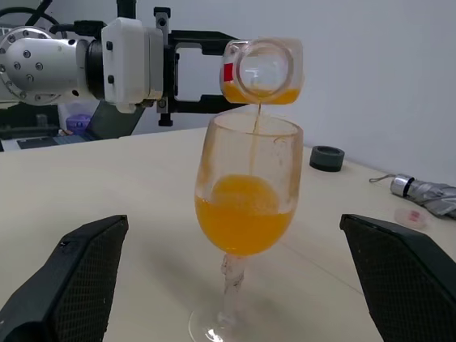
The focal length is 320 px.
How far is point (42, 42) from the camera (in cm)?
24.9
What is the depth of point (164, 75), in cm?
23.6
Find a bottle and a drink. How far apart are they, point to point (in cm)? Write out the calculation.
Bottle: at (261, 69), depth: about 18.3 cm
Drink: at (241, 219), depth: about 20.0 cm
Difference across the image: about 8.8 cm
Depth difference = 20.0 - 18.3 = 1.7 cm
Distance = sqrt(difference across the image^2 + depth difference^2) = sqrt(8.8^2 + 1.7^2) = 9.0 cm
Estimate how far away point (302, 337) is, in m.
0.267
